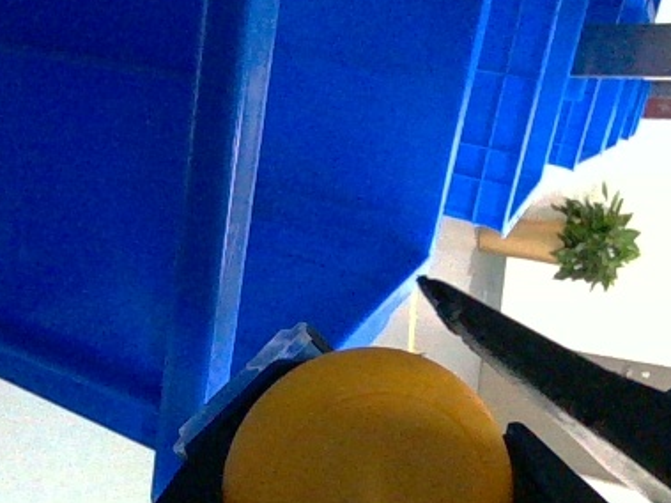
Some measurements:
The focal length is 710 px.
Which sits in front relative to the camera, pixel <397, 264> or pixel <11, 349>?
pixel <11, 349>
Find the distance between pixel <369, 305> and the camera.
~404 mm
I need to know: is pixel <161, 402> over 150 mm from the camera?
yes
